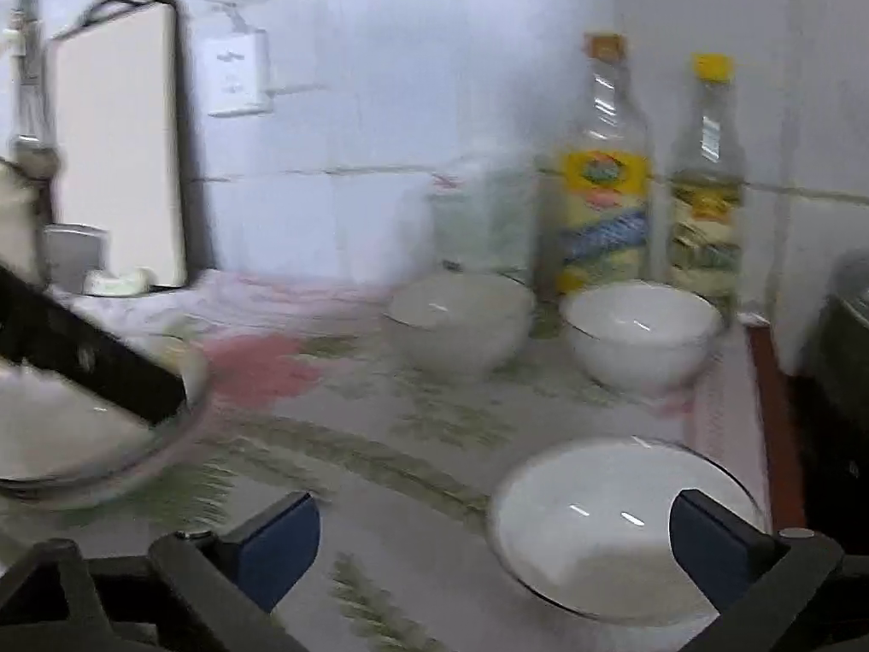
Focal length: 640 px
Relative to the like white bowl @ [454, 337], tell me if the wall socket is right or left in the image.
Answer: Left
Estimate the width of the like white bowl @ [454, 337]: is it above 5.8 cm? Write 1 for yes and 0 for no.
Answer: 1
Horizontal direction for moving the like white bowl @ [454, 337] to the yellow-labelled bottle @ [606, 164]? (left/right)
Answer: Right
